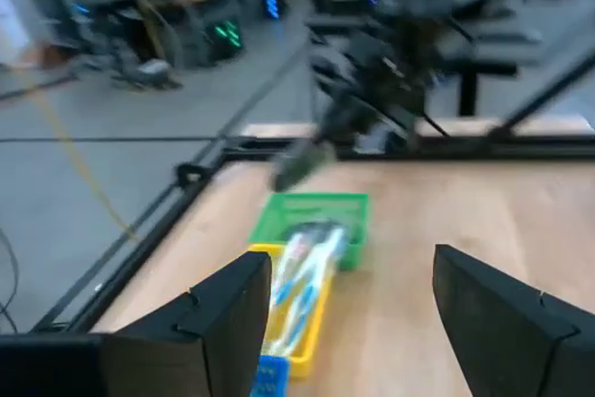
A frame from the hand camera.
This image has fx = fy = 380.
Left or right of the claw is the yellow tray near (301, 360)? My answer: left.
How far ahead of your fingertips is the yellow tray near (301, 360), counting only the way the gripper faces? I'd say 179 mm.
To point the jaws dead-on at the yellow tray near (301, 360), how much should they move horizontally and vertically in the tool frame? Go 24 mm to the left and 212 mm down.
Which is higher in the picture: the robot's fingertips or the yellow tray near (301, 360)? The robot's fingertips are higher in the picture.
